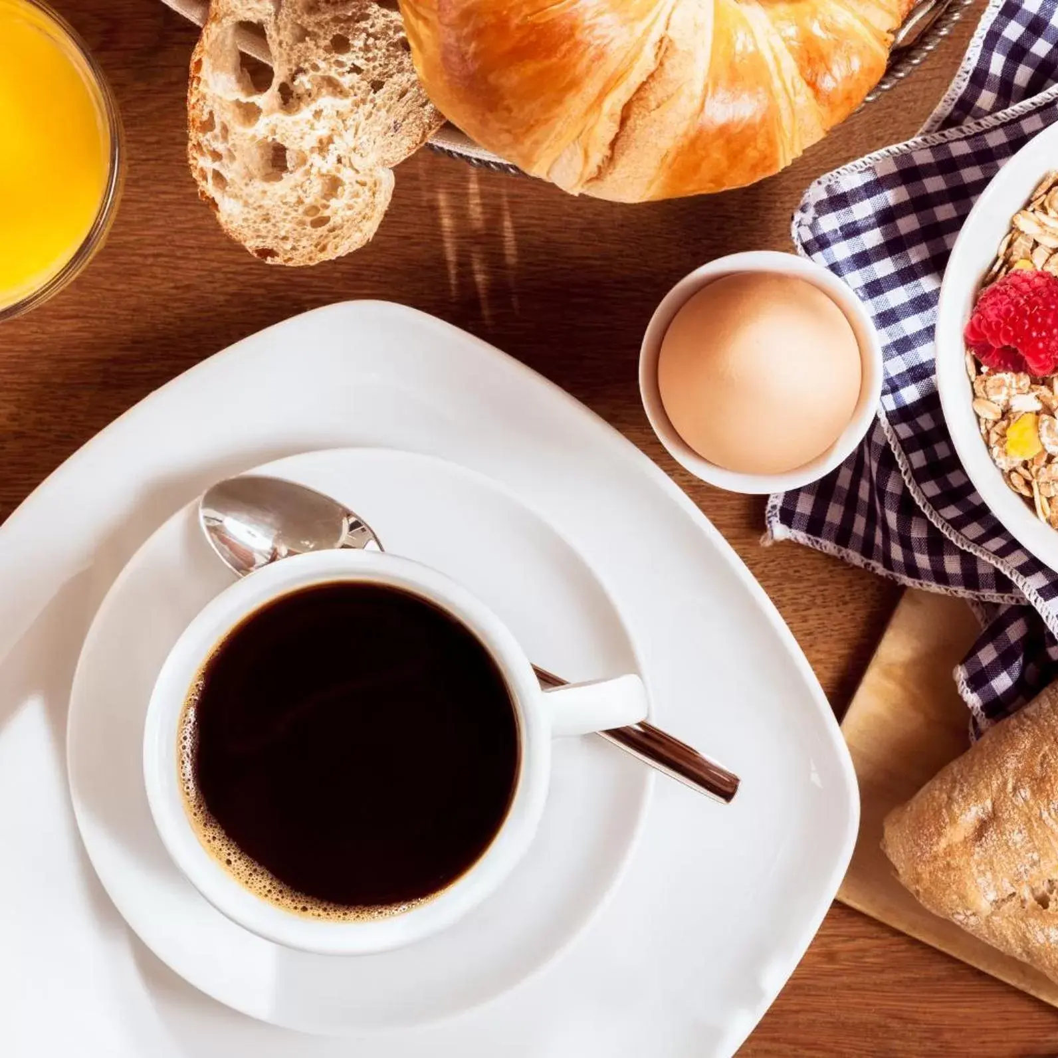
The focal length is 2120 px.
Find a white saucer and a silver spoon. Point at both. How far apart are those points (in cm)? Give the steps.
White saucer: pixel (569, 823), depth ~ 52.2 cm
Silver spoon: pixel (327, 526), depth ~ 51.1 cm
Difference in the image plane ~ 9.3 cm
Depth difference = 52.2 - 51.1 = 1.1 cm
Straight-line distance = sqrt(difference in the image plane**2 + depth difference**2) = sqrt(9.3**2 + 1.1**2) = 9.4 cm
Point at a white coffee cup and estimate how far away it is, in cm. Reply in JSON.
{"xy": [528, 722], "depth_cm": 47.9}
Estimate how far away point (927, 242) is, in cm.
55.8
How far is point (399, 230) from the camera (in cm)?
55.6
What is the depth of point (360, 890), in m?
0.508
